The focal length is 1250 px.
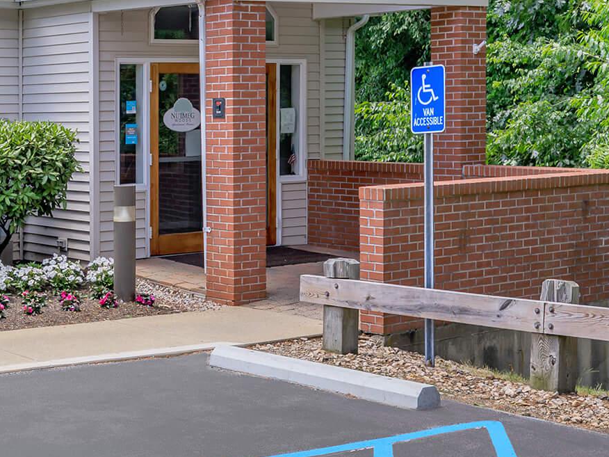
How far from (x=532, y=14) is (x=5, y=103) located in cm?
956

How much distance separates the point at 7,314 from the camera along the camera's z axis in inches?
464

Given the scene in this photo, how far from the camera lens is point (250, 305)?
1253 cm

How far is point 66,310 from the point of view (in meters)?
12.1

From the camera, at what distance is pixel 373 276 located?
37.1 feet

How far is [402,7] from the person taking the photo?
14.4 m

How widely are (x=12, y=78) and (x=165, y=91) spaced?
6.84 feet

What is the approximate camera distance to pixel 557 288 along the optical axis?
9916 mm

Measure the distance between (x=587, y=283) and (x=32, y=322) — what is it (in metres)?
5.59

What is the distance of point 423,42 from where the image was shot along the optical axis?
23357 mm

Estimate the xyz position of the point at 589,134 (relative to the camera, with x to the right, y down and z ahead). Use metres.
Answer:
(3.72, -1.27, 17.40)

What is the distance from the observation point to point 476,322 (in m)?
10.0

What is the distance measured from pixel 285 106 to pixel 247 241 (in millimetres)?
4485

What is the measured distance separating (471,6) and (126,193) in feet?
15.7

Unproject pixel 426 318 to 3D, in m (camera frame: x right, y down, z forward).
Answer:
(0.94, 0.71, 10.31)

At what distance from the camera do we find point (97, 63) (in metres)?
14.2

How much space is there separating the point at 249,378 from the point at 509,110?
1094 cm

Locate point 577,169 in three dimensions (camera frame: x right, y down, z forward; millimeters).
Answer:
(2920, -662, 14301)
